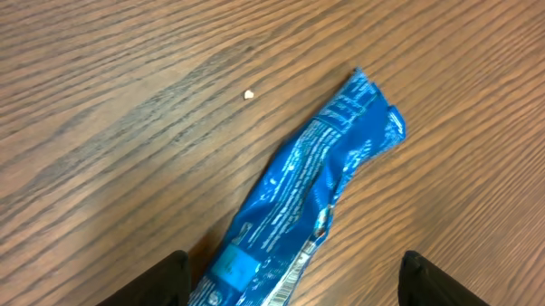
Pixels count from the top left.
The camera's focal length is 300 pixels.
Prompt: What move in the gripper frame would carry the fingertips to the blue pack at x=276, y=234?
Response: Left: 0.7 cm, down: 3.8 cm, forward: 6.3 cm

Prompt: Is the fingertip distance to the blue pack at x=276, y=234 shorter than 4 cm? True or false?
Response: False

